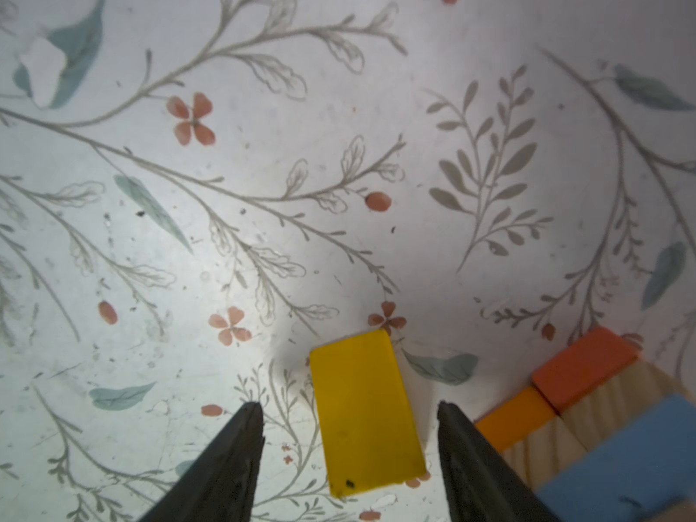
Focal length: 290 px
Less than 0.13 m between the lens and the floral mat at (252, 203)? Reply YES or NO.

YES

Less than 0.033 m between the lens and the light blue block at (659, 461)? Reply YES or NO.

NO

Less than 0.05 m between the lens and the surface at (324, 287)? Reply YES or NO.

NO

